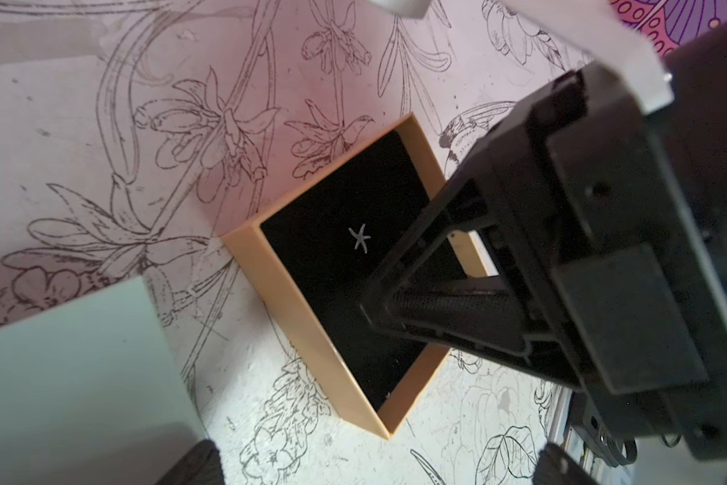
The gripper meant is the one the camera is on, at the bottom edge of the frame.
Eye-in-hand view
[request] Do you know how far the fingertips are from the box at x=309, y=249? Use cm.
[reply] My estimate: 7.4 centimeters.
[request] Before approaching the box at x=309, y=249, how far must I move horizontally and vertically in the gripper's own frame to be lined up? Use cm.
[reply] It's 2.6 centimeters to the left and 2.2 centimeters up in the gripper's frame.
